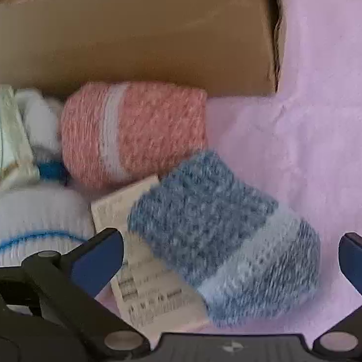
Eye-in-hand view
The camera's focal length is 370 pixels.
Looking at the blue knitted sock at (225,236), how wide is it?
approx. 5.0 centimeters
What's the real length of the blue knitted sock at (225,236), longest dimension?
approx. 7.5 centimeters
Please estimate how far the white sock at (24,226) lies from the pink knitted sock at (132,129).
approx. 7.4 centimeters
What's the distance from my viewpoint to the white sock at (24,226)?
approx. 14.9 centimeters
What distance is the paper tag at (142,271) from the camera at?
approx. 15.8 centimeters
